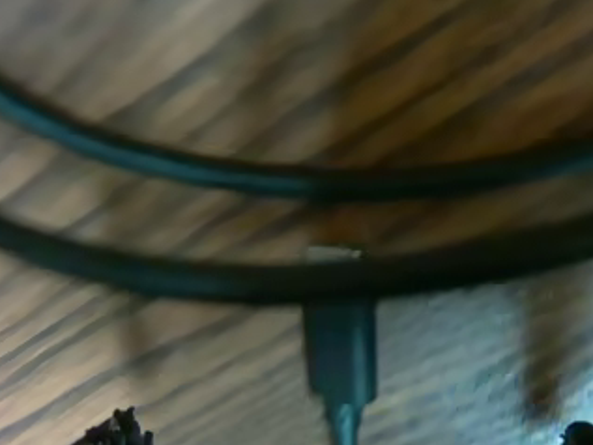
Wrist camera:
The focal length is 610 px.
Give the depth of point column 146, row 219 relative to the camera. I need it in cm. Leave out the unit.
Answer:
10.0
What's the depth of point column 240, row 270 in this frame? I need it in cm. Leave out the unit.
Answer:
9.9
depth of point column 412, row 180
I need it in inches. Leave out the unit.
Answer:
3.4
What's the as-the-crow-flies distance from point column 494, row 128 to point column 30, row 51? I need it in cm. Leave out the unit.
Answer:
6.8
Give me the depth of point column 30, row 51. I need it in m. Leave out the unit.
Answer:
0.092
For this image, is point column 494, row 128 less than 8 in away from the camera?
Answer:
Yes
